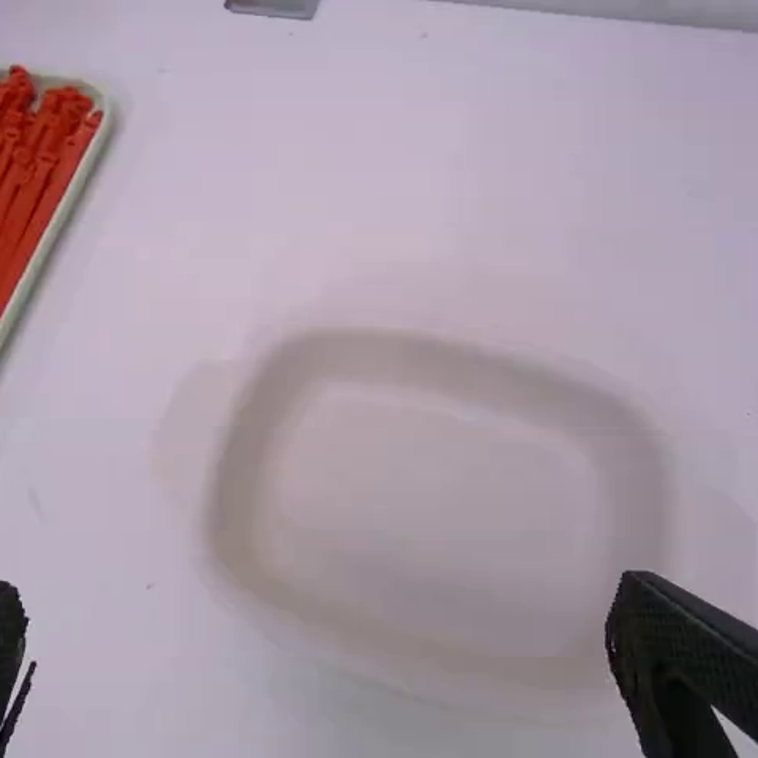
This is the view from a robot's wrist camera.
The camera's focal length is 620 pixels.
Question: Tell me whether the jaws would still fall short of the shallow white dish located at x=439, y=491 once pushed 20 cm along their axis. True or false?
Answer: false

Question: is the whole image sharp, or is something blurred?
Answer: The dish in the middle is blurred, while the table and the items at the left edge look sharper.

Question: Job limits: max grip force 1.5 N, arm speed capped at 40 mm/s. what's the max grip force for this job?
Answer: The max grip force is 1.5 N.

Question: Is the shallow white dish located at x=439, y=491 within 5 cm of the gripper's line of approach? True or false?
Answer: false

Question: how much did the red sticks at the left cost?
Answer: I can't tell the price of the red sticks from a photo.

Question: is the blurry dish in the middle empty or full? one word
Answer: Empty

